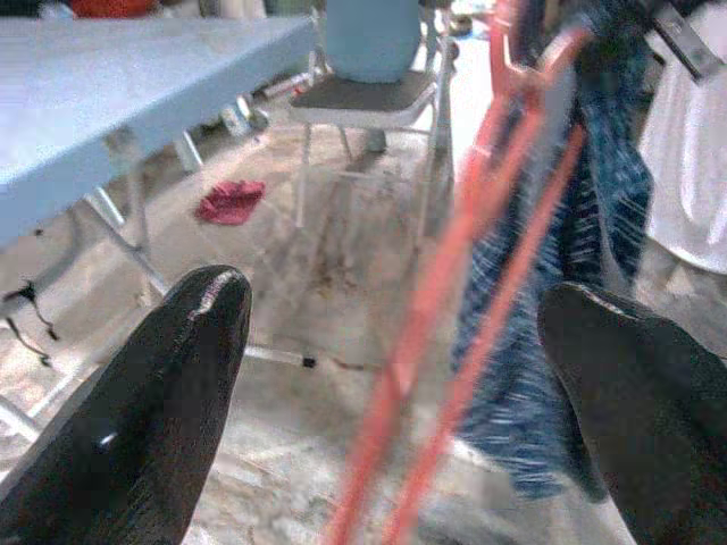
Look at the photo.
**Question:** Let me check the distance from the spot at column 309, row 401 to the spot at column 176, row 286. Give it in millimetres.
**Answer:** 973 millimetres or so.

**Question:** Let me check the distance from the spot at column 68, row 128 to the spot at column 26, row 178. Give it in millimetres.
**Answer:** 84 millimetres or so.

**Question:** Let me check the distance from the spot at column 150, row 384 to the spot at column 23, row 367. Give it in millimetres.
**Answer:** 1402 millimetres or so.

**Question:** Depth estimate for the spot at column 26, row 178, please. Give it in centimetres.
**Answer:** Estimated at 36.0 centimetres.

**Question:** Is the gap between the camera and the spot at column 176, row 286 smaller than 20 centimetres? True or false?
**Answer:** true

